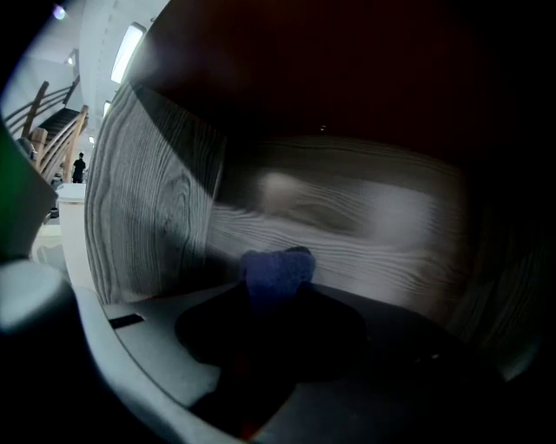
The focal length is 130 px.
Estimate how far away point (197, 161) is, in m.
0.128
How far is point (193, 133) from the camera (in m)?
0.111
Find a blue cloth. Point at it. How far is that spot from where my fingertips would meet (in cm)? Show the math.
Where the fingertips would meet: pixel (268, 280), depth ≈ 10.7 cm
Blue cloth: pixel (279, 264), depth ≈ 7.5 cm
Ahead = object depth − fingertip depth = 7.5 − 10.7 = -3.2 cm
Right of the fingertips ≈ 0.8 cm
Down from the fingertips ≈ -2.5 cm
Total distance = √(ahead² + right² + down²) = √((-3.2)² + 0.8² + (-2.5)²) = 4.1 cm
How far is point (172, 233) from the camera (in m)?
0.121
